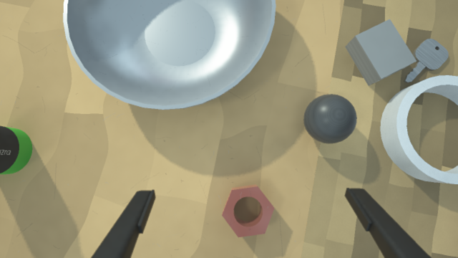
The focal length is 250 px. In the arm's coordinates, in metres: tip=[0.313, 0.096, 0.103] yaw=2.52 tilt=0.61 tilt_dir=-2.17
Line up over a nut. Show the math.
Nut: pixel (251, 225)
Going straight down, the gripper lands at: (242, 178)
Error right in the image ≈ 0.007 m
Error up in the image ≈ -0.038 m
Image right, in the arm's axes = (cos(yaw), sin(yaw)) = (cos(2.52), sin(2.52)) = (-0.813, 0.582)
Image up, in the arm's axes = (-sin(yaw), cos(yaw)) = (-0.582, -0.813)
Move = error right × image right + error up × image up = 0.007 × (-0.813, 0.582) + (-0.038) × (-0.582, -0.813) = (0.016, 0.035) m
New position = tip + move = (0.313, 0.096) + (0.016, 0.035) = (0.329, 0.131) m
Length of the move = √(0.016² + 0.035²) = 0.038 m
Lined up before the move (within 0.02 m)? 0.038 ≥ 0.02, so no
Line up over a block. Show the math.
Block: pixel (379, 52)
Going straight down, the gripper lands at: (242, 178)
Error right in the image ≈ 0.124 m
Error up in the image ≈ 0.110 m
Image right, in the arm's axes = (cos(yaw), sin(yaw)) = (cos(2.52), sin(2.52)) = (-0.813, 0.582)
Image up, in the arm's axes = (-sin(yaw), cos(yaw)) = (-0.582, -0.813)
Move = error right × image right + error up × image up = 0.124 × (-0.813, 0.582) + 0.110 × (-0.582, -0.813) = (-0.165, -0.017) m
New position = tip + move = (0.313, 0.096) + (-0.165, -0.017) = (0.148, 0.079) m
Length of the move = √((-0.165)² + (-0.017)²) = 0.166 m
Lined up before the move (within 0.02 m)? 0.166 ≥ 0.02, so no
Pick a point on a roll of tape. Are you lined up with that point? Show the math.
Roll of tape: pixel (398, 133)
Going straight down, the gripper lands at: (242, 178)
Error right in the image ≈ 0.132 m
Error up in the image ≈ 0.037 m
Image right, in the arm's axes = (cos(yaw), sin(yaw)) = (cos(2.52), sin(2.52)) = (-0.813, 0.582)
Image up, in the arm's axes = (-sin(yaw), cos(yaw)) = (-0.582, -0.813)
Move = error right × image right + error up × image up = 0.132 × (-0.813, 0.582) + 0.037 × (-0.582, -0.813) = (-0.129, 0.047) m
New position = tip + move = (0.313, 0.096) + (-0.129, 0.047) = (0.184, 0.143) m
Length of the move = √((-0.129)² + 0.047²) = 0.137 m
Lined up (within 0.02 m)? 0.137 ≥ 0.02, so no
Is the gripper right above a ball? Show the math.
Ball: pixel (330, 118)
Going straight down, the gripper lands at: (242, 178)
Error right in the image ≈ 0.069 m
Error up in the image ≈ 0.047 m
Image right, in the arm's axes = (cos(yaw), sin(yaw)) = (cos(2.52), sin(2.52)) = (-0.813, 0.582)
Image up, in the arm's axes = (-sin(yaw), cos(yaw)) = (-0.582, -0.813)
Move = error right × image right + error up × image up = 0.069 × (-0.813, 0.582) + 0.047 × (-0.582, -0.813) = (-0.083, 0.002) m
New position = tip + move = (0.313, 0.096) + (-0.083, 0.002) = (0.230, 0.098) m
Length of the move = √((-0.083)² + 0.002²) = 0.083 m
Lined up (within 0.02 m)? 0.083 ≥ 0.02, so no
